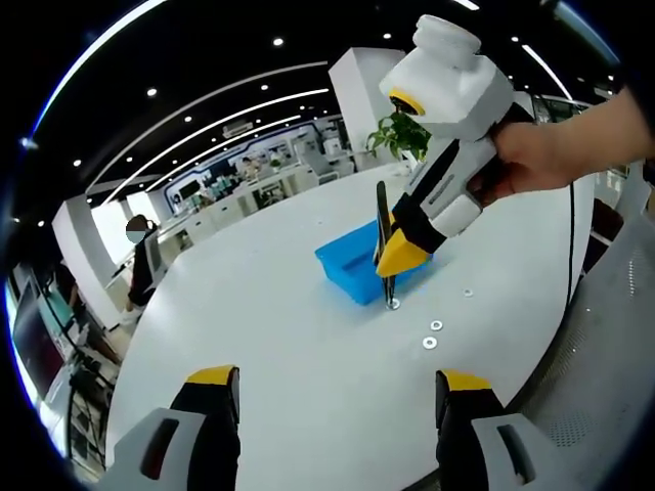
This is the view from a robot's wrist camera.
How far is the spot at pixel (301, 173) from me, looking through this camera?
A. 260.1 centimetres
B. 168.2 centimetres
A.
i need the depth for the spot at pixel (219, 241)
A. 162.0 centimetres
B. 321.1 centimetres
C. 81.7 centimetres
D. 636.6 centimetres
C.
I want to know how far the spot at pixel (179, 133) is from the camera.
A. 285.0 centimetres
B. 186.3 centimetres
A.
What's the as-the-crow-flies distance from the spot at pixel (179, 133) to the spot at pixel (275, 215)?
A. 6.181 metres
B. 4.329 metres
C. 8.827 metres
B.
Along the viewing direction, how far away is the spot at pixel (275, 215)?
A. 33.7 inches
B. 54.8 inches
A.
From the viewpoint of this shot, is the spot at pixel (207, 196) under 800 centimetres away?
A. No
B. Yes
B.
